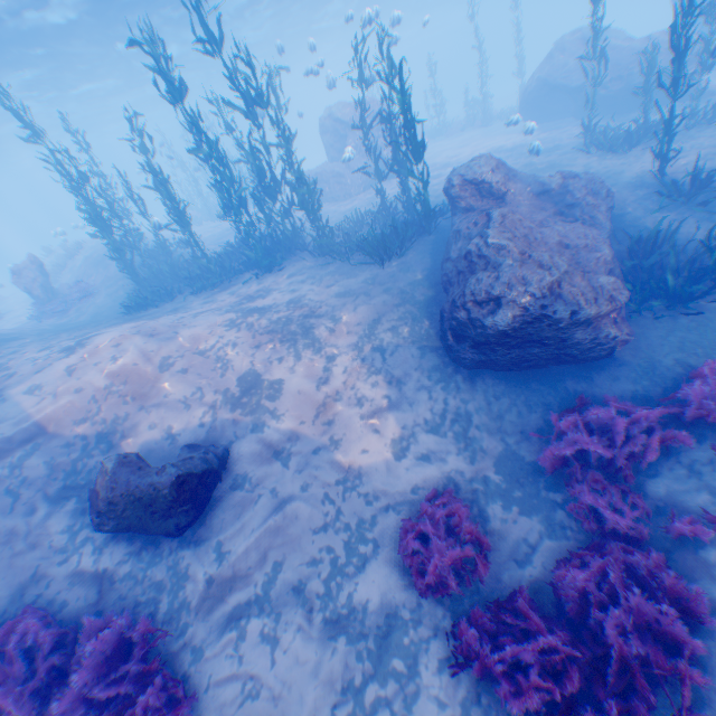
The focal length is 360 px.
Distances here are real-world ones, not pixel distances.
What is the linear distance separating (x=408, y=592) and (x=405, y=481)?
5.51 ft

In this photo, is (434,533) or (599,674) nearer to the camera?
(599,674)

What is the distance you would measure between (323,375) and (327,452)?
1790 millimetres

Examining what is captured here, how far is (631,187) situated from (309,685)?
531 inches

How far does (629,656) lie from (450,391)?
14.6ft

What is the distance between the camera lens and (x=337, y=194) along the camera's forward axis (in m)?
20.8

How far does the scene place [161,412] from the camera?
25.3 ft

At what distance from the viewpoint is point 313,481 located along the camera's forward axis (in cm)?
647

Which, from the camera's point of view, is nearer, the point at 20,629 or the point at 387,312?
the point at 20,629

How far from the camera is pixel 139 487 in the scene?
5.18 meters

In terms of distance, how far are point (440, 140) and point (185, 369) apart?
3109 cm

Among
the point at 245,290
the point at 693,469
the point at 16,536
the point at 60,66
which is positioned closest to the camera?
the point at 693,469

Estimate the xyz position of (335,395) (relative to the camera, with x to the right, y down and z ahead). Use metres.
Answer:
(-0.48, 0.79, 7.51)

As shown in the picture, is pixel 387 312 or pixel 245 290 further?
pixel 245 290

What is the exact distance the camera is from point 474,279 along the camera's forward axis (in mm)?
7004

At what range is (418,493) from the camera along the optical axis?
6.28 m

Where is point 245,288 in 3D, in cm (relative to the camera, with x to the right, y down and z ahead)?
(-396, -246, 1261)

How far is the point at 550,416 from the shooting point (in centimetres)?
621

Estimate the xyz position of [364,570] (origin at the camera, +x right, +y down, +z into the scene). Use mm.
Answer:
(95, 3285, 5547)

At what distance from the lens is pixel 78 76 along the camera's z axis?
28.7 meters

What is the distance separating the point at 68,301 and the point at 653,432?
23181 mm

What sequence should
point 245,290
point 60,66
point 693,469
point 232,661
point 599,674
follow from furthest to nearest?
1. point 60,66
2. point 245,290
3. point 693,469
4. point 232,661
5. point 599,674

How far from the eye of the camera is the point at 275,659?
15.9 ft
